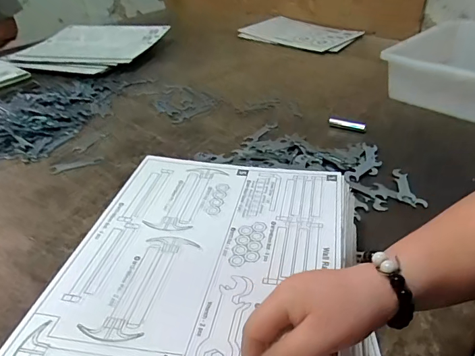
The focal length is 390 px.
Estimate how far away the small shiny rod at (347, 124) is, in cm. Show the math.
Opposite edges: (327, 120), (366, 129)
True size ≈ 8.0 cm
Size in the image = √((366 - 327)² + (129 - 120)²) = 40 px
Depth = focal length · true size / size in the image = 390 · 8.0 / 40 = 78.0 cm
